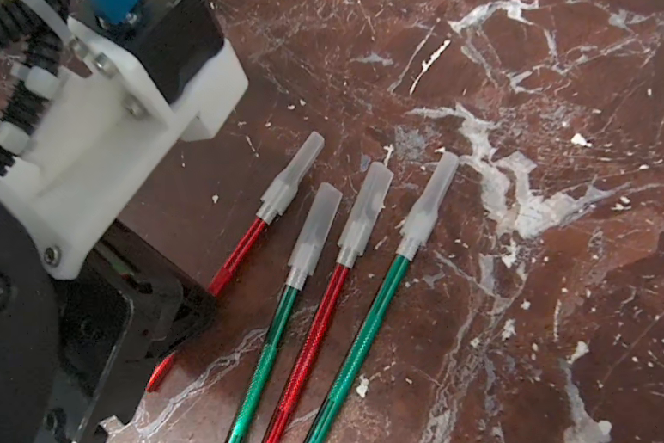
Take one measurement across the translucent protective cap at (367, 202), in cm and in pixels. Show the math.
Real span ≈ 4.8 cm
Edges: (343, 266), (383, 164)
Span in pixels = sqrt((383 - 343)^2 + (266 - 164)^2) = 110 px
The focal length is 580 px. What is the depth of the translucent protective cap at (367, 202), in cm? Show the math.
Depth = focal length * real span / span in pixels = 580 * 4.8 / 110 = 25.3 cm
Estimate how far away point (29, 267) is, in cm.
9.9
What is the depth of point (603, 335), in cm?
24.1
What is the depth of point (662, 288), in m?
0.240
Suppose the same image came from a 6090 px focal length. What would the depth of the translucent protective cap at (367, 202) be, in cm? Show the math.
Depth = focal length * real span / span in pixels = 6090 * 4.8 / 110 = 265.7 cm
